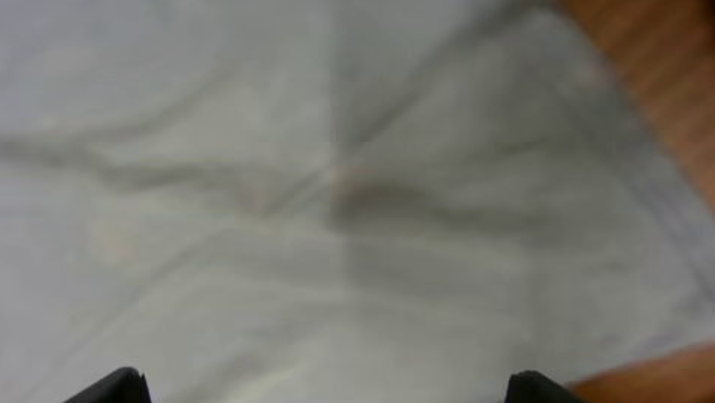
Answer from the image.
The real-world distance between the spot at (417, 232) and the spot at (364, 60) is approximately 7 centimetres.
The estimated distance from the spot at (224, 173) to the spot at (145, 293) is 9 centimetres.
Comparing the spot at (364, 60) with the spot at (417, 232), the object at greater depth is the spot at (417, 232).
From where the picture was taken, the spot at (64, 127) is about 20 centimetres away.
